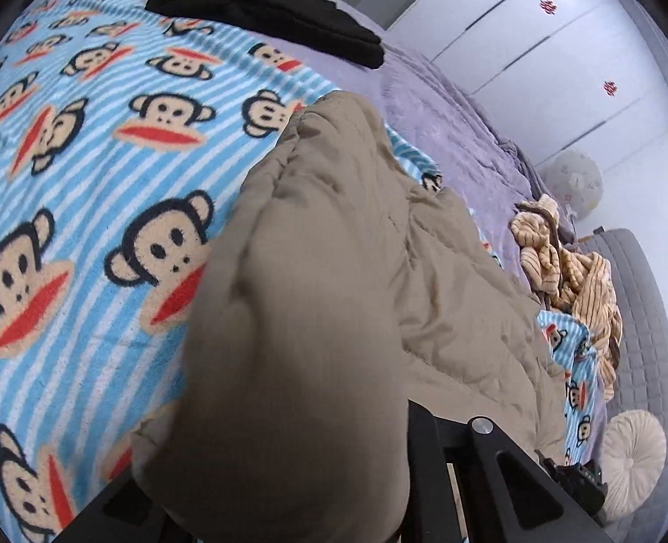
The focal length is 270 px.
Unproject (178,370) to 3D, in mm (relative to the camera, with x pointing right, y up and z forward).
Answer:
(-82, -51, 120)

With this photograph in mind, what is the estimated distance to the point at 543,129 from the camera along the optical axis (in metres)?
1.382

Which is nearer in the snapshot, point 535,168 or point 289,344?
point 289,344

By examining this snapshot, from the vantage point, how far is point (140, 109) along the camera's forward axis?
147 mm

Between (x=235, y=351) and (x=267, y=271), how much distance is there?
27 millimetres

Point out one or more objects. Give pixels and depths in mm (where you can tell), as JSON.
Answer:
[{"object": "striped tan garment", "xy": [570, 279]}, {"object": "folded black garment", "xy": [276, 16]}, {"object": "beige padded jacket", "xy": [321, 288], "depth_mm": 85}, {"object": "monkey-print blanket", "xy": [85, 190]}]

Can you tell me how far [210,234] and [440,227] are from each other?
203 mm

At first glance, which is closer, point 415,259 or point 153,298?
point 153,298

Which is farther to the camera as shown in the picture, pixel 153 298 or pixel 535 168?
pixel 535 168

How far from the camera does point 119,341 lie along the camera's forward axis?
4.13 inches

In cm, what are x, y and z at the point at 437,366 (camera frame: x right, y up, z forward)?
(7.7, -7.0, 18.5)

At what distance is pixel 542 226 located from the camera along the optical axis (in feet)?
1.810

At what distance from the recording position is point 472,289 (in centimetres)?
23.6

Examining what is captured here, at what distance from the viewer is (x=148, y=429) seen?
0.087 metres

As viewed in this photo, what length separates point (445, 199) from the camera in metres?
0.285

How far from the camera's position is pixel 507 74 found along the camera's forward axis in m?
1.236

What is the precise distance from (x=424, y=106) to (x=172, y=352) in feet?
2.102

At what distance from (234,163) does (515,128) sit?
219.8 centimetres
